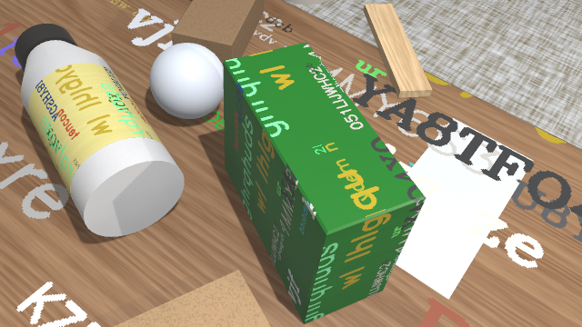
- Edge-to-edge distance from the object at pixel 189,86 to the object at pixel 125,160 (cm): 1.3
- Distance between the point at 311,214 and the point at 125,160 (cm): 8.3
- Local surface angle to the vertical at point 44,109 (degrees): 41
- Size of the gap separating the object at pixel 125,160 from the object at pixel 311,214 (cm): 2.5
